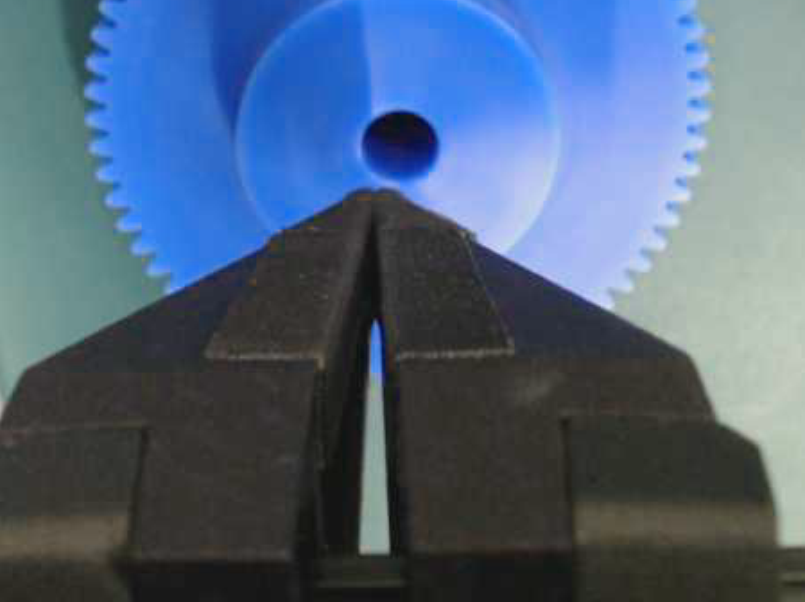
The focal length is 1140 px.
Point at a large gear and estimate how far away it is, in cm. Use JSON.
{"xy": [418, 2], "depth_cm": 17.2}
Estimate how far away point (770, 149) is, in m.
0.21
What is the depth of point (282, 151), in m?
0.18
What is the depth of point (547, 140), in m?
0.18
